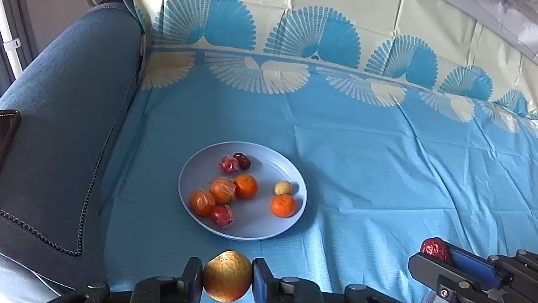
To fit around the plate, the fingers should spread 19.5 cm.
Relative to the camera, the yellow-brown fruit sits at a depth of 13.1 cm.
